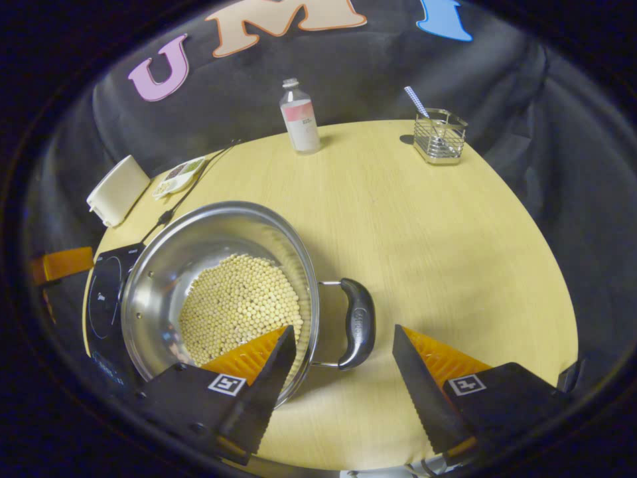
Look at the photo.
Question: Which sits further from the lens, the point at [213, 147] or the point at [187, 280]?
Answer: the point at [213, 147]

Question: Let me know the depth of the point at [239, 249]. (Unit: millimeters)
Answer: 260 millimeters

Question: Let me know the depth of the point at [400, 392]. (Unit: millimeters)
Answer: 136 millimeters

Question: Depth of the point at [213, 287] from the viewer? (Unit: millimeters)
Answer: 246 millimeters

